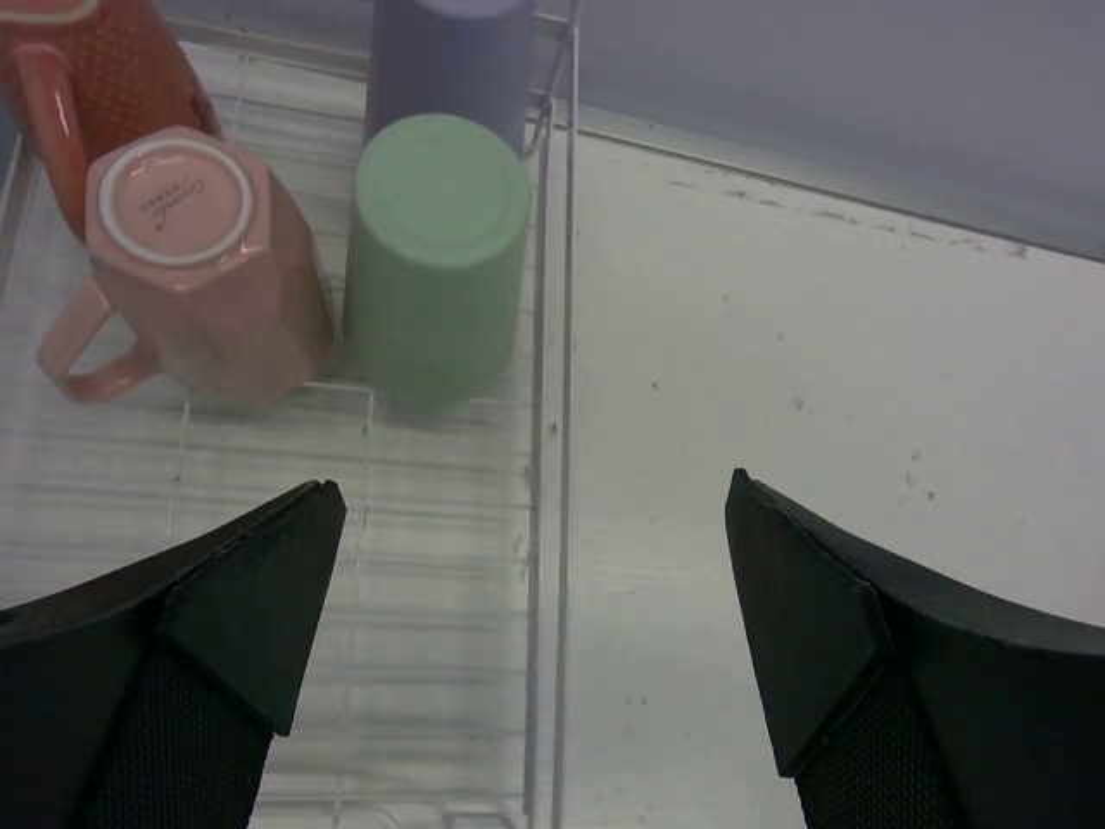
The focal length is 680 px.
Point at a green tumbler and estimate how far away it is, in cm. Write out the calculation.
Pixel: (442, 194)
Opposite edges: (349, 251), (522, 272)
Size in the image = √((522 - 349)² + (272 - 251)²) = 174 px
True size ≈ 6.3 cm
Distance from the camera = focal length × true size / size in the image = 680 × 6.3 / 174 = 24.6 cm
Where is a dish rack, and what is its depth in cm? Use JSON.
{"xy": [432, 712], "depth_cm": 34.6}
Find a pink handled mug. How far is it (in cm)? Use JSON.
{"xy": [97, 76], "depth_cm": 25.8}
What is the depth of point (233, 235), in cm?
22.5
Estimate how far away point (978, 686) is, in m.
0.06
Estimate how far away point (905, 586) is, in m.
0.09
